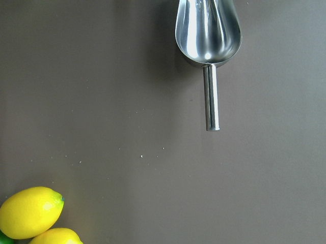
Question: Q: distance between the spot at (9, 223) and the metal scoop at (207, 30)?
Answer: ~38.6 centimetres

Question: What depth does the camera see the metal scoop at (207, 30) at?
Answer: ~35.8 centimetres

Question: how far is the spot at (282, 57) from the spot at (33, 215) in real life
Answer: ~43.5 centimetres

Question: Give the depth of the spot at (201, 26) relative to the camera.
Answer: ~36.0 centimetres

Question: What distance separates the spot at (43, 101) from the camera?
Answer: ~37.6 centimetres

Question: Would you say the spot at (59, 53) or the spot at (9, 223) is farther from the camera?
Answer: The spot at (59, 53)

